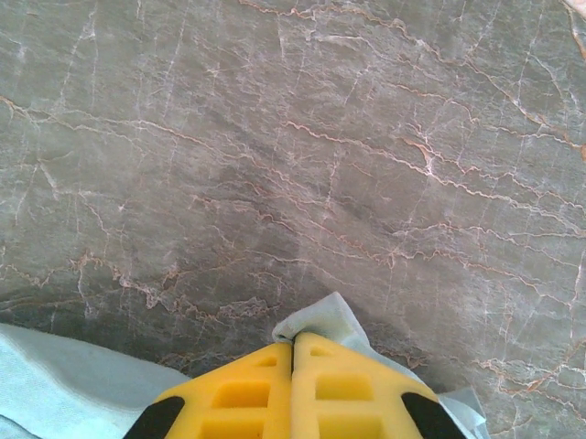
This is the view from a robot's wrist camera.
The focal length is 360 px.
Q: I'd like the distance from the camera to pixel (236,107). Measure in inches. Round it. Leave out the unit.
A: 6
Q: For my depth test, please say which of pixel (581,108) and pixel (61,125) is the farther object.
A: pixel (581,108)
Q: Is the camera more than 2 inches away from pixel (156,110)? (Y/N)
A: Y
